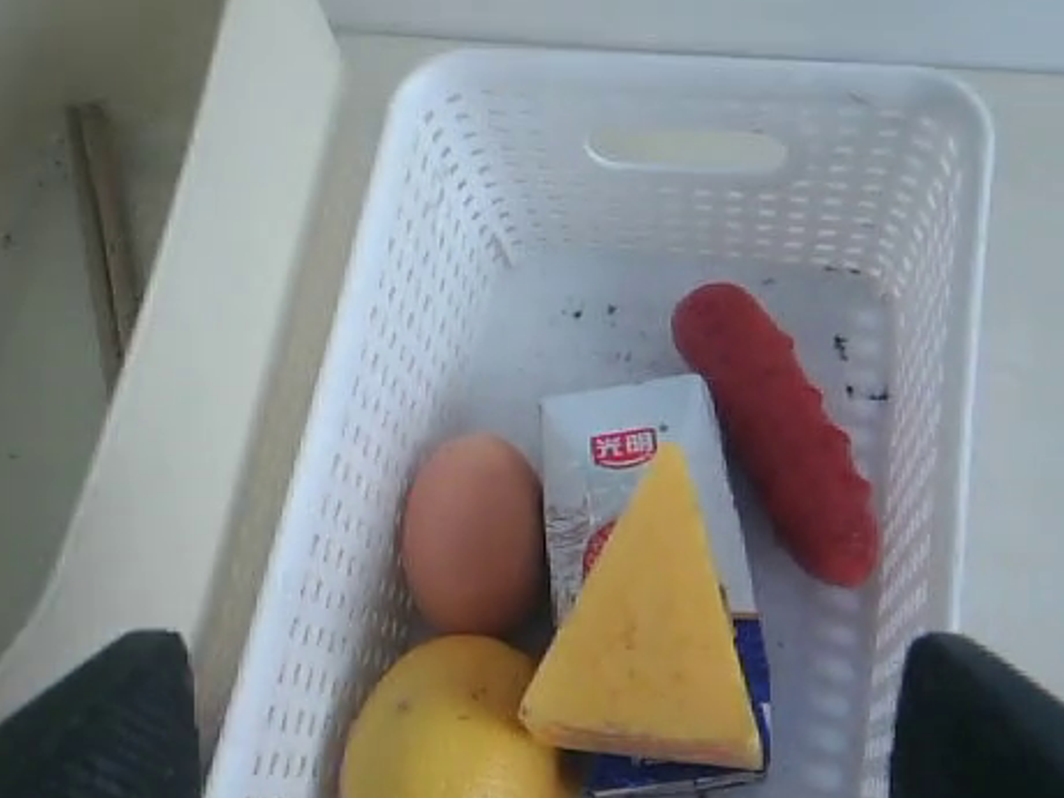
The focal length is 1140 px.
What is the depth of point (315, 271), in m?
0.304
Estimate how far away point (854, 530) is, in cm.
29.8
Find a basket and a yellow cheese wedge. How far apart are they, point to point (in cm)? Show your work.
Basket: at (558, 193), depth ≈ 34.3 cm
Yellow cheese wedge: at (641, 678), depth ≈ 23.9 cm
Gap in the image plane ≈ 12.1 cm
Depth gap = 34.3 - 23.9 = 10.4 cm
Straight-line distance = √(gap in the image plane² + depth gap²) = √(12.1² + 10.4²) = 16.0 cm
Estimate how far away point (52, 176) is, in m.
0.417
